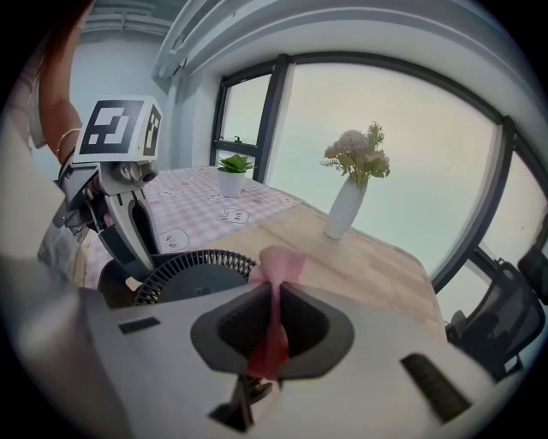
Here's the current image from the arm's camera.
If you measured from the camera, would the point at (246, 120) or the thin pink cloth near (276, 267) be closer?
thin pink cloth near (276, 267)
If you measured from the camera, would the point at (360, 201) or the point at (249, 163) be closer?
point at (360, 201)
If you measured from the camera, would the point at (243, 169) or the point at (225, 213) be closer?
point at (225, 213)
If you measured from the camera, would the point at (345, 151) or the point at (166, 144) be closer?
point at (345, 151)
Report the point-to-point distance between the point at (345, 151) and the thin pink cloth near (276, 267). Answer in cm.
28.8
